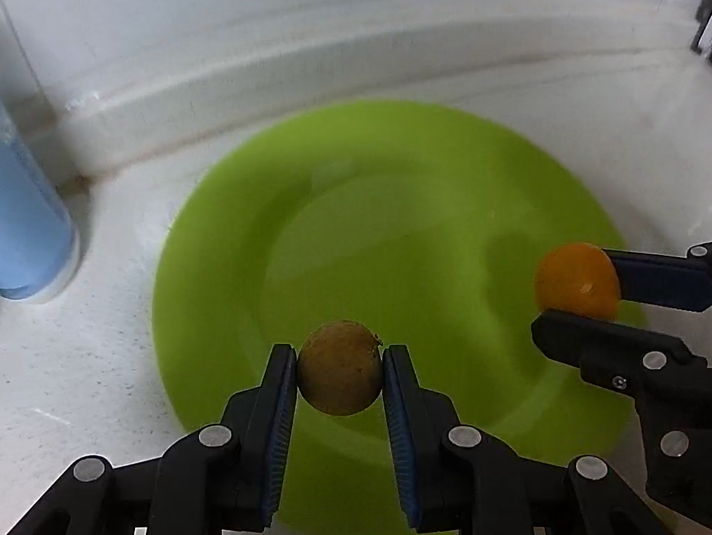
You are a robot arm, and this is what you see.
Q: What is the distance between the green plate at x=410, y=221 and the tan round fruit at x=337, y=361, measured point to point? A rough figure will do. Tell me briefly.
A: Looks like 0.11 meters.
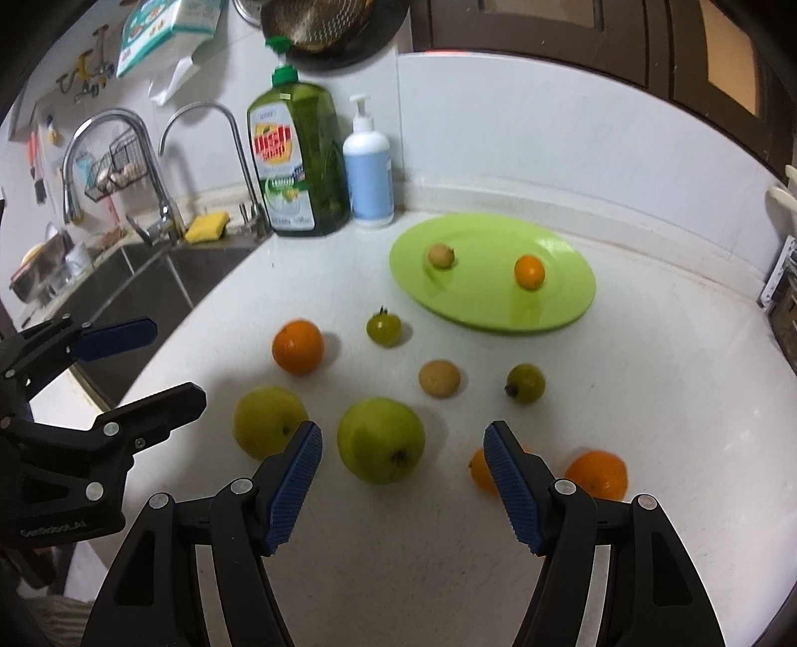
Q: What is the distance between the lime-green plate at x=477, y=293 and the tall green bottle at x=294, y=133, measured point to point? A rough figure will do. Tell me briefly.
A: Looks like 0.28 meters.
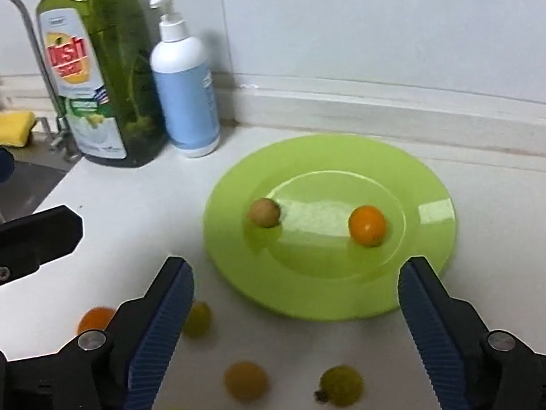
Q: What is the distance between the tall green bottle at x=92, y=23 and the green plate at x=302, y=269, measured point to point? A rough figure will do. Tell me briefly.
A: Looks like 0.29 meters.
